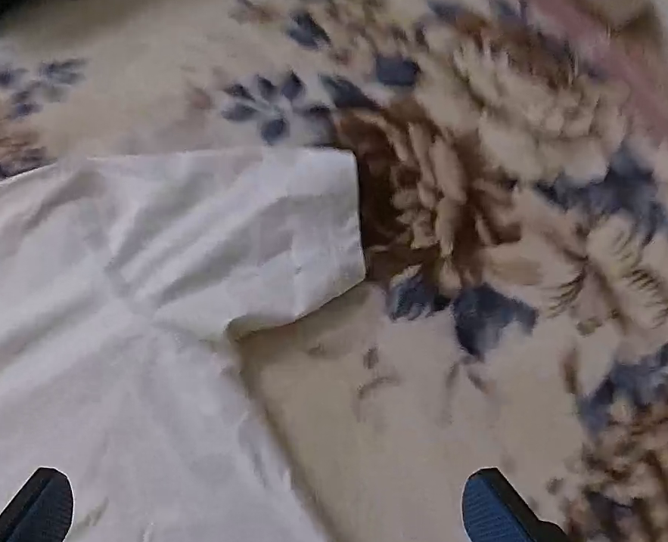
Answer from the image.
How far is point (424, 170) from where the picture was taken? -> 36cm
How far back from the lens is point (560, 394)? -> 32cm
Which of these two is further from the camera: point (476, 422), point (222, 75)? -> point (222, 75)
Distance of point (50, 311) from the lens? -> 30cm
